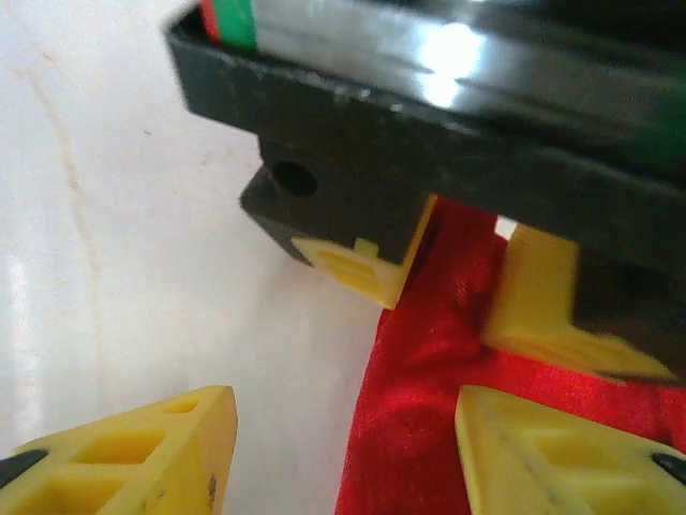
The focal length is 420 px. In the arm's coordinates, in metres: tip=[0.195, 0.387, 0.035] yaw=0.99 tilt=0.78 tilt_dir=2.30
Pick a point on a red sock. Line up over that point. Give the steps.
Red sock: at (429, 429)
Where the gripper would land: (327, 403)
Offset right in the image ~ 0.021 m
Offset up in the image ~ -0.005 m
Image right, in the arm's axes = (cos(yaw), sin(yaw)) = (cos(0.99), sin(0.99)) = (0.549, 0.836)
Image up, in the arm's axes = (-sin(yaw), cos(yaw)) = (-0.836, 0.549)
Move = offset right * image right + offset up * image up = 0.021 * (0.549, 0.836) + (-0.005) * (-0.836, 0.549) = (0.016, 0.015) m
New position = tip + move = (0.195, 0.387) + (0.016, 0.015) = (0.211, 0.402) m
Distance to move = sqrt(0.016**2 + 0.015**2) = 0.022 m
Lined up before the move (within 0.02 m)? 0.022 >= 0.02, so no
